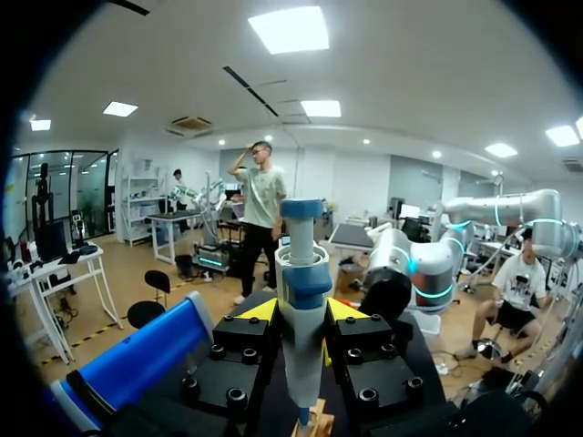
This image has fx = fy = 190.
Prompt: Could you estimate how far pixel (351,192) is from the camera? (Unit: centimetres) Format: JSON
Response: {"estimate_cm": 509.0}

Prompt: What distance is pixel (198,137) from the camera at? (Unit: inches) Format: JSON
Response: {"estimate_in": 154.2}

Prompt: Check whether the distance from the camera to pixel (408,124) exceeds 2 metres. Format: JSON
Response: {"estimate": true}

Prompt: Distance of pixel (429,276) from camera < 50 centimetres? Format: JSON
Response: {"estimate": true}

